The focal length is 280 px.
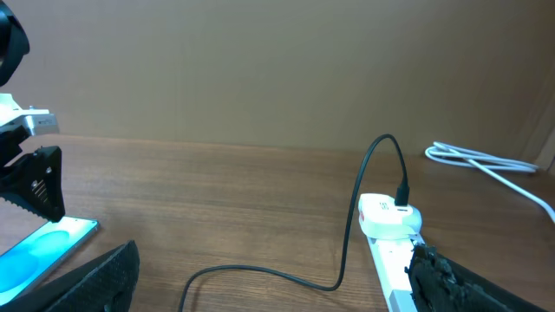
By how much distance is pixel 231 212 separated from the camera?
1.371 ft

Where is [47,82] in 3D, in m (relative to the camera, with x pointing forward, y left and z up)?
(0.610, 0.499, 0.159)

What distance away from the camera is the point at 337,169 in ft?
1.822

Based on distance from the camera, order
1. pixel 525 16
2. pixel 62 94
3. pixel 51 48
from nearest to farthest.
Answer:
pixel 525 16, pixel 51 48, pixel 62 94

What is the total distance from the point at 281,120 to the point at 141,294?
425 mm

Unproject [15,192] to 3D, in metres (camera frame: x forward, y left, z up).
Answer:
(0.246, 0.229, -0.033)

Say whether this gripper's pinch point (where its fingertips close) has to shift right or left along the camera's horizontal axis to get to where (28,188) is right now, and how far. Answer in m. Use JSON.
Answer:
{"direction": "left", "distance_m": 0.228}

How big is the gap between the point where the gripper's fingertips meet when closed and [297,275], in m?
0.248

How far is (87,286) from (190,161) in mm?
507

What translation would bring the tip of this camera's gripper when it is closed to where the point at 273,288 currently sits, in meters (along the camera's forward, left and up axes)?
(0.208, 0.001, -0.109)

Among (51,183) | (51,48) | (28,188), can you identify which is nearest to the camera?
(28,188)

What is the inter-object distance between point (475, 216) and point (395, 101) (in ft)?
0.871

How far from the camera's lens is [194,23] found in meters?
0.544

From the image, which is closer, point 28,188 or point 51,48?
point 28,188

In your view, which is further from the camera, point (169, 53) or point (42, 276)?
point (169, 53)

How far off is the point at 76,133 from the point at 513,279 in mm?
841

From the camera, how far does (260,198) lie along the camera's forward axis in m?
0.454

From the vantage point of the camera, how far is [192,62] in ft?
1.891

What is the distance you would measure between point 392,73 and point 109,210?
0.562m

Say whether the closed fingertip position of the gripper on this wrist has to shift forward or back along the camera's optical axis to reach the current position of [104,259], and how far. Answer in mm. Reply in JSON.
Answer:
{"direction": "back", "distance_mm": 17}

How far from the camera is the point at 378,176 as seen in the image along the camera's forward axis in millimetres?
540

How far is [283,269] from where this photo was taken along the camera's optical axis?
0.325 metres

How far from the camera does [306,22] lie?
1.750 feet

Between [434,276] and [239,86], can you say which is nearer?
[434,276]

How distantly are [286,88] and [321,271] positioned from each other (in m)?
0.383

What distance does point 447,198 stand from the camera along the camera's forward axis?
47.6 cm

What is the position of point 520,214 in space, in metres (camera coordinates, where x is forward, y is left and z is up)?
(0.443, -0.391, -0.094)
